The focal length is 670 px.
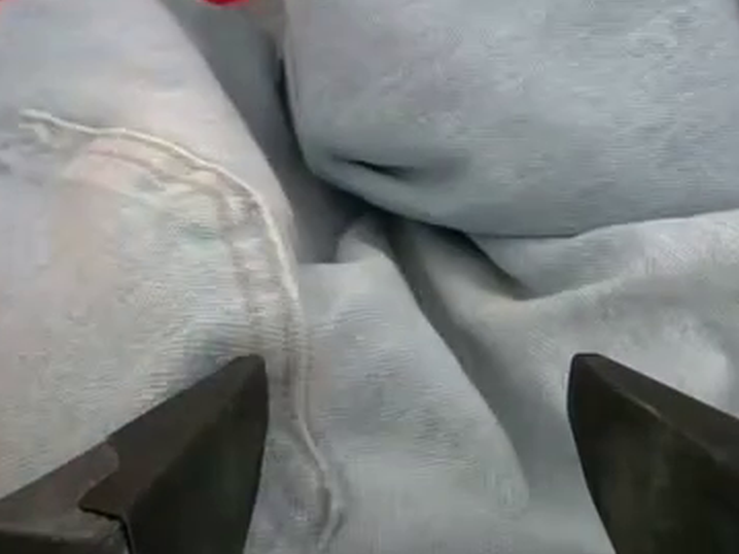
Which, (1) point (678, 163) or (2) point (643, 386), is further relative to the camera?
(1) point (678, 163)

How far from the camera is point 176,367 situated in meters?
0.112

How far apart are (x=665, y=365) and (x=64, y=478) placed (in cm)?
11.1

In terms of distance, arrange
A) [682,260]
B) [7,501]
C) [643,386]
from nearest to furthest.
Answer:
[7,501] → [643,386] → [682,260]

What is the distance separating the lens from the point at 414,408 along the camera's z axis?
127 mm

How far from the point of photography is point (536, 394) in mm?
134

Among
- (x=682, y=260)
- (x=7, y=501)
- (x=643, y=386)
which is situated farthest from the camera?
(x=682, y=260)

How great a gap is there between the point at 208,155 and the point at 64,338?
0.139ft

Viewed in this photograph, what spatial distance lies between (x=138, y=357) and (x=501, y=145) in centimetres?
8.3

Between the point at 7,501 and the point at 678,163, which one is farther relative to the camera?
the point at 678,163

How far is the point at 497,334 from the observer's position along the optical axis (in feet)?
0.454

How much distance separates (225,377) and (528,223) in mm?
79

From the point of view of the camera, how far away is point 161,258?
4.63 inches

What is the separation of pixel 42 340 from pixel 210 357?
1.27 inches

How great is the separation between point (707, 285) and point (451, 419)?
56 millimetres

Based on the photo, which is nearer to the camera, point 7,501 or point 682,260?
point 7,501

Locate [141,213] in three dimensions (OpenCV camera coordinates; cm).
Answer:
(-4.2, -1.2, 12.1)

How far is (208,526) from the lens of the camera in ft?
0.253

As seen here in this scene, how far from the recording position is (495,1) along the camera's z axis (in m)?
0.137

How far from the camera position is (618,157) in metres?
0.138

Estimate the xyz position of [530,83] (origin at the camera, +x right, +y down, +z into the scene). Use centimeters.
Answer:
(3.3, -4.0, 13.7)

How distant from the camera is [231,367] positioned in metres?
0.099

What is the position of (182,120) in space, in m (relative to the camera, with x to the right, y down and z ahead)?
(-0.037, -0.031, 0.130)
